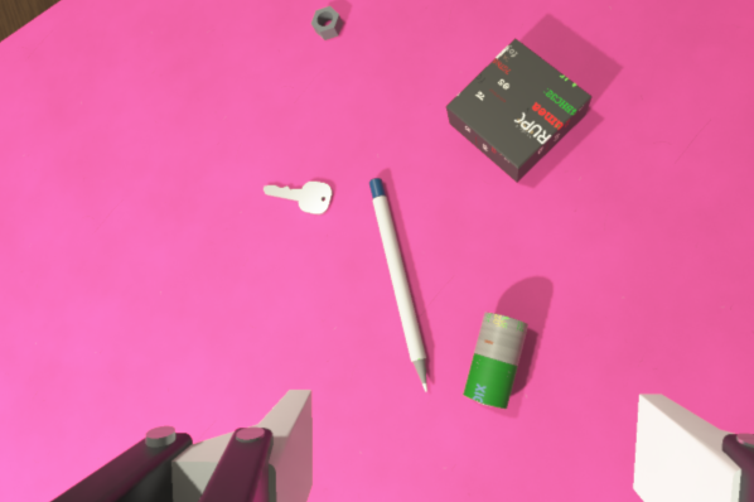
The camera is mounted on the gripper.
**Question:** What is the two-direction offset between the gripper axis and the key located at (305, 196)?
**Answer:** left 8.4 centimeters and up 6.0 centimeters

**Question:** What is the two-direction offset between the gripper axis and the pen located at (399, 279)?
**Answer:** left 1.9 centimeters and up 0.7 centimeters

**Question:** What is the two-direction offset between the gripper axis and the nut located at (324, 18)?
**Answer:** left 7.5 centimeters and up 19.4 centimeters

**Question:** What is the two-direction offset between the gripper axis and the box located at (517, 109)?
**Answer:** right 5.4 centimeters and up 11.2 centimeters

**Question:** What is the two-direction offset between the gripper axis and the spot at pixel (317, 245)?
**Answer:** left 7.5 centimeters and up 2.6 centimeters

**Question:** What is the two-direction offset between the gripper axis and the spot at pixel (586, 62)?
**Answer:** right 10.6 centimeters and up 14.8 centimeters

